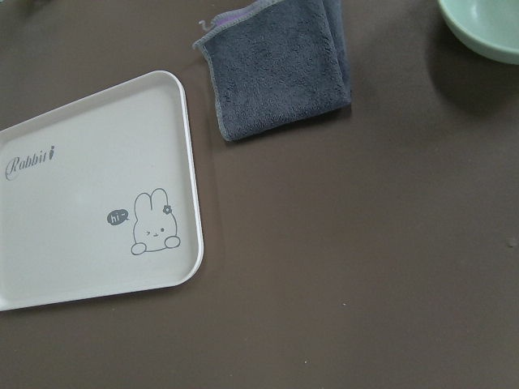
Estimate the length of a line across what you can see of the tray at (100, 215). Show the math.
Actual size ≈ 22.3 cm
Opposite edges: (79, 99), (103, 294)
Size in the image = sqrt((103 - 79)^2 + (294 - 99)^2) = 196 px
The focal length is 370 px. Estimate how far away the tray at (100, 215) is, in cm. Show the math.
Depth = focal length * actual size / size in the image = 370 * 22.3 / 196 = 42.1 cm
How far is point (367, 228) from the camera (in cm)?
30.7
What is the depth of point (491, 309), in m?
0.268
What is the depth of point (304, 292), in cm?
32.0
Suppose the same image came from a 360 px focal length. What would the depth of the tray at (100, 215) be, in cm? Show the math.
Depth = focal length * actual size / size in the image = 360 * 22.3 / 196 = 41.0 cm
